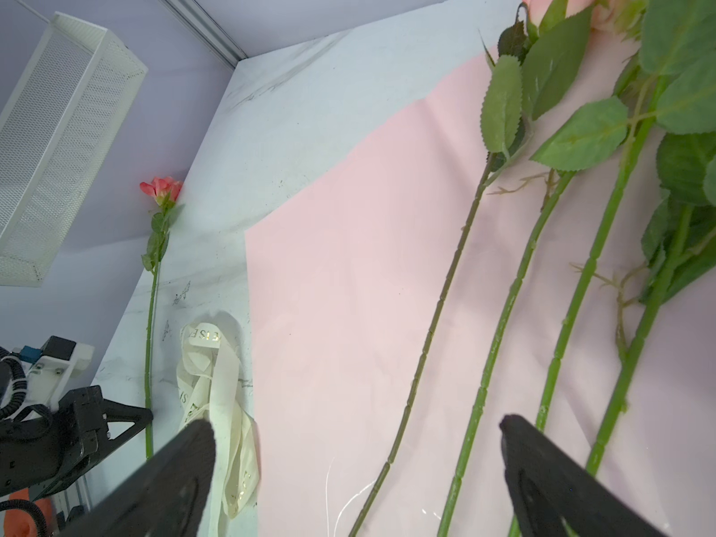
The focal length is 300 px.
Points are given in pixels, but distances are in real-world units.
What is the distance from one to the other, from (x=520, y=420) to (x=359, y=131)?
1.021 ft

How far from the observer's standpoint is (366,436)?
23.3 cm

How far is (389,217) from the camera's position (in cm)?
27.8

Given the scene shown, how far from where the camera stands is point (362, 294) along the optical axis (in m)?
0.271

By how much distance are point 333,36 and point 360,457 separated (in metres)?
0.486

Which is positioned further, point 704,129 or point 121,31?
point 121,31

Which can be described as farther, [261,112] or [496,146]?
[261,112]

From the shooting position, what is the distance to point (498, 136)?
0.201 m

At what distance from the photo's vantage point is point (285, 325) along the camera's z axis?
313 mm

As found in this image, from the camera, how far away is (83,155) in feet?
1.276

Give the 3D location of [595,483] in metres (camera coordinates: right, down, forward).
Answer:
(0.051, 0.043, 0.067)

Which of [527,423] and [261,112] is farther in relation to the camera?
[261,112]

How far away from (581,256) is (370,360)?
16.1cm

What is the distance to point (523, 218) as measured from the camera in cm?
21.5

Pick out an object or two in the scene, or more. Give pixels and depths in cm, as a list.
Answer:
- loose rose (161, 188): 54.2 cm

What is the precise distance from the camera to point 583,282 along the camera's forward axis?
174mm

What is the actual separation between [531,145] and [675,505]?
0.675 ft

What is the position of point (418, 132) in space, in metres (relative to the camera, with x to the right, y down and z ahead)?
(0.057, -0.123, 0.288)
